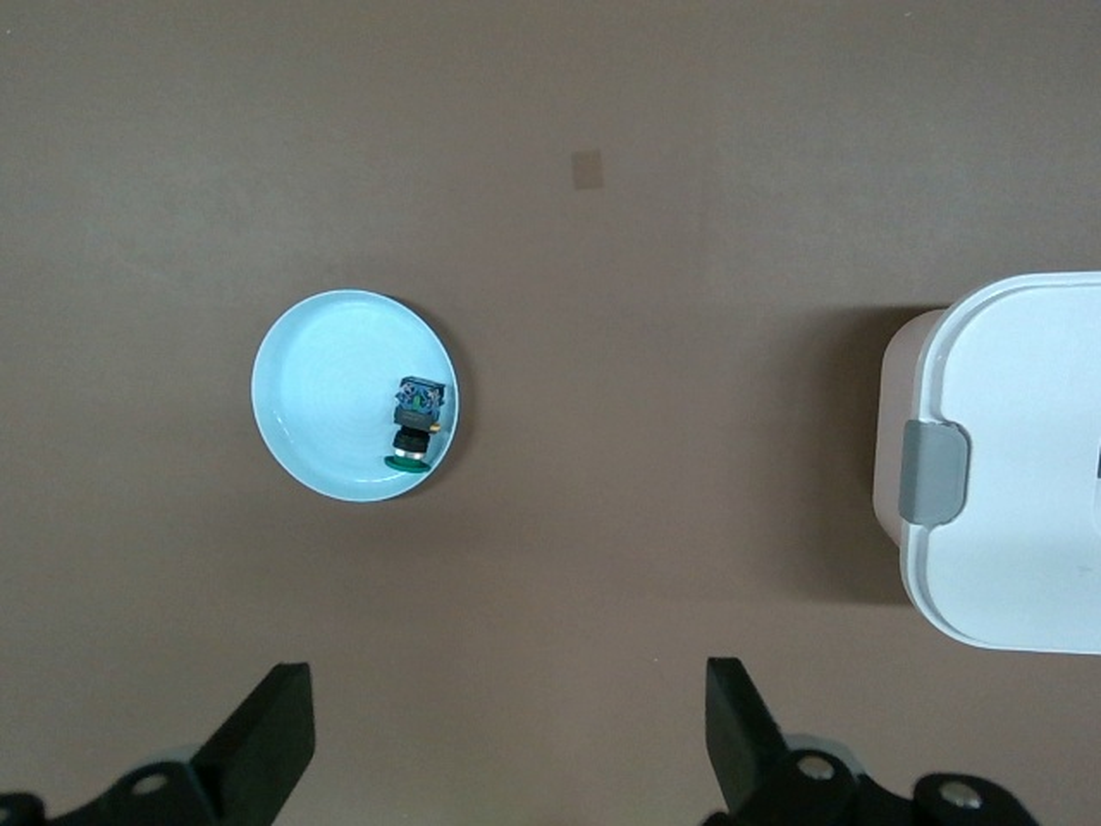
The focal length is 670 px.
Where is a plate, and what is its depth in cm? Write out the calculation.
Pixel: (319, 388)
Edges: (354, 289), (354, 501)
Size in pixels = 501 - 289 = 212 px
Actual size ≈ 18.6 cm
Distance from the camera = focal length × actual size / size in pixels = 670 × 18.6 / 212 = 58.8 cm
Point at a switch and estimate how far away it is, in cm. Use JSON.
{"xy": [415, 422], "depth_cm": 55.9}
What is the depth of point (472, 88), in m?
0.541
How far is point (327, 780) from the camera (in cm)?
66.5
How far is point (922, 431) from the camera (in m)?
0.406
